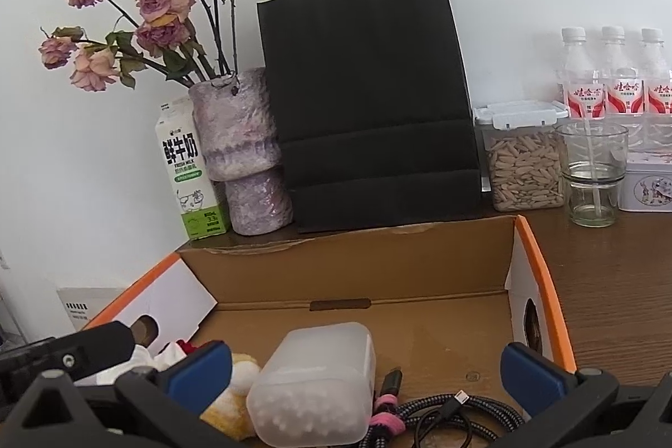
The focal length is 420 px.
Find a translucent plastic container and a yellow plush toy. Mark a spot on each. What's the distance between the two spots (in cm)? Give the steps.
Translucent plastic container: at (312, 393), depth ≈ 20.3 cm
Yellow plush toy: at (229, 416), depth ≈ 21.2 cm
Offset across the image ≈ 5.5 cm
Depth offset = 21.2 - 20.3 = 0.9 cm
Straight-line distance = √(offset across the image² + depth offset²) = √(5.5² + 0.9²) = 5.6 cm
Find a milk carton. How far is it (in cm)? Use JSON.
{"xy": [204, 212], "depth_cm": 63.4}
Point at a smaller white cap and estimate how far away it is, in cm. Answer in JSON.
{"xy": [650, 34], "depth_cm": 41.2}
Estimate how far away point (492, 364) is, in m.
0.265
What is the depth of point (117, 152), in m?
0.748
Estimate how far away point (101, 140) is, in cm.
74.6
